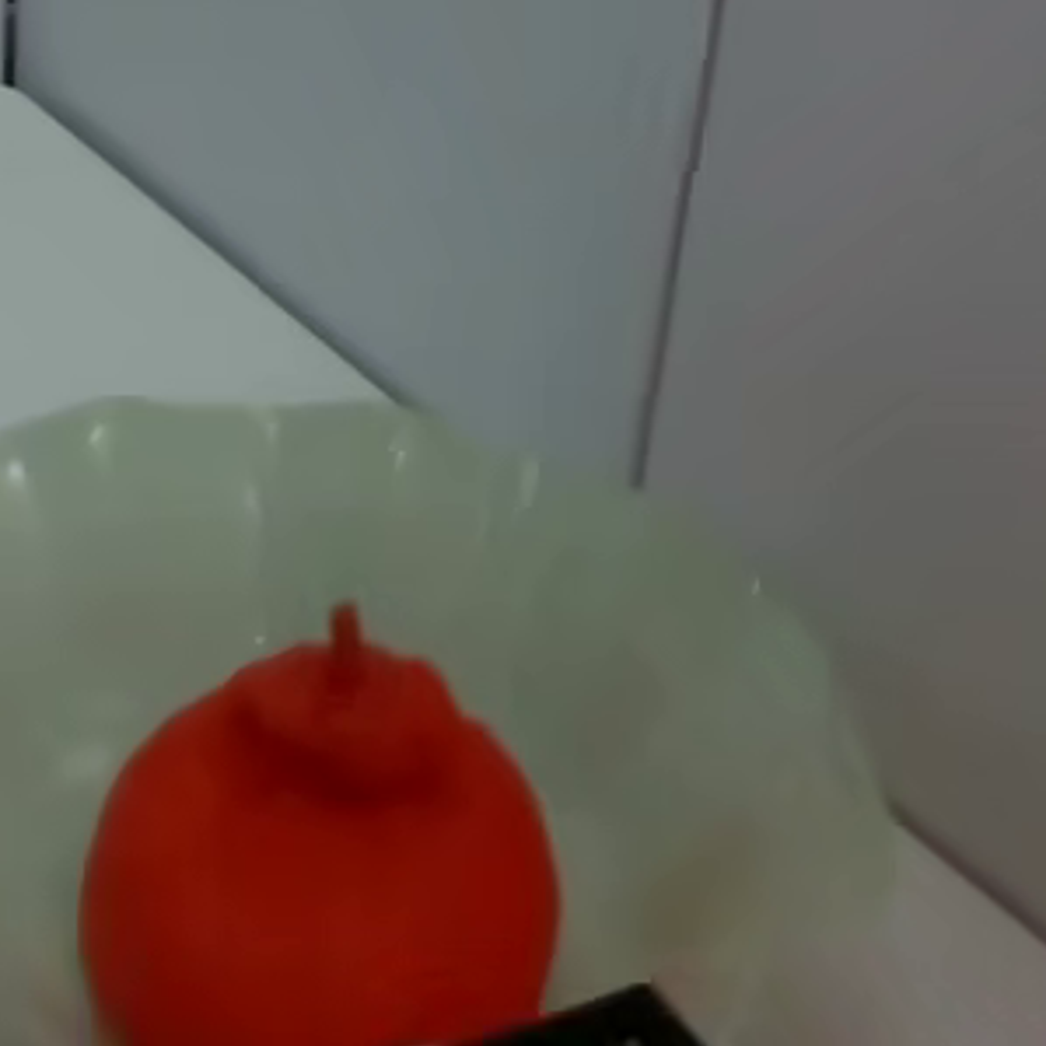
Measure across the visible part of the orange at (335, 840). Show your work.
Physical span ~ 8.4 cm
Edges: (81, 900), (534, 794)
Apparent span = sqrt((534 - 81)**2 + (900 - 794)**2) = 465 px
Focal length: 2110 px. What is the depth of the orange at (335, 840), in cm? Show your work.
Depth = focal length * physical span / apparent span = 2110 * 8.4 / 465 = 38.1 cm
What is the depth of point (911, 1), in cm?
43.6
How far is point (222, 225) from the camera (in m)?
0.720
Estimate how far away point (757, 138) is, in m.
0.481
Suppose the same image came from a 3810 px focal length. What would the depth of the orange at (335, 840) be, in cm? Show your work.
Depth = focal length * physical span / apparent span = 3810 * 8.4 / 465 = 68.8 cm
